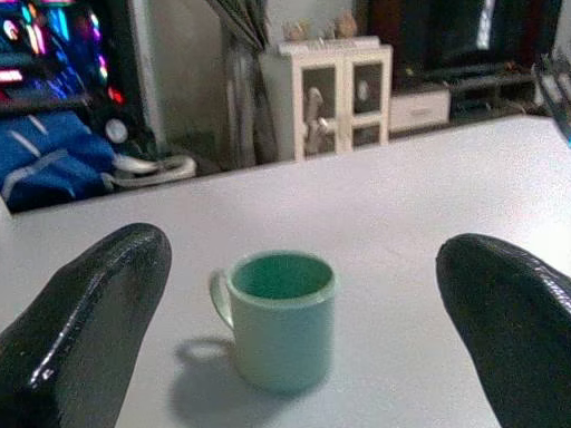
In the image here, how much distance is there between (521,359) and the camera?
7.6 centimetres

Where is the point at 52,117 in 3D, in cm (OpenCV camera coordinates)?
(-45.0, -18.6, 86.8)

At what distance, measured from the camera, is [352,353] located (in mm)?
378

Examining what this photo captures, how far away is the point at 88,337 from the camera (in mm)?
66

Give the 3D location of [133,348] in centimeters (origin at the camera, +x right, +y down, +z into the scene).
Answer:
(-2.9, 2.6, 8.6)

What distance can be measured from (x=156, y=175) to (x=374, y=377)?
68.1 cm

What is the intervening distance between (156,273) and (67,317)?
0.108 ft

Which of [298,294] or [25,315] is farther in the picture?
[298,294]

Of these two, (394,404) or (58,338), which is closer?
(58,338)

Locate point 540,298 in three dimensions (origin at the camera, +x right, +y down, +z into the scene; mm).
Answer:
(40, 13, 73)

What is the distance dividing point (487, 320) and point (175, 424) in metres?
0.282

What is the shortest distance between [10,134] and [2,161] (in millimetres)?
61

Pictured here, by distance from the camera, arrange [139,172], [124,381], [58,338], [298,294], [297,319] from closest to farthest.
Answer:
[58,338]
[124,381]
[297,319]
[298,294]
[139,172]

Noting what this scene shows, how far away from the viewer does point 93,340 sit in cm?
6.7

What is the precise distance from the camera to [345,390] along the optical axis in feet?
1.111

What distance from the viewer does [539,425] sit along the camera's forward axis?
72mm

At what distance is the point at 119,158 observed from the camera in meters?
0.899

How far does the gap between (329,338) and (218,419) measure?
0.319 ft

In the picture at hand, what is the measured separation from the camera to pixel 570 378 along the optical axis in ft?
0.213

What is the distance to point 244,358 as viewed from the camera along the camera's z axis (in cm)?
34.3

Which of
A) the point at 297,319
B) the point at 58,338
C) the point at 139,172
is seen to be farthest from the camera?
the point at 139,172

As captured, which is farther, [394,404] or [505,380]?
[394,404]

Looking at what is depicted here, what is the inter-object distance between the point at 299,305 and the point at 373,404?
93 mm
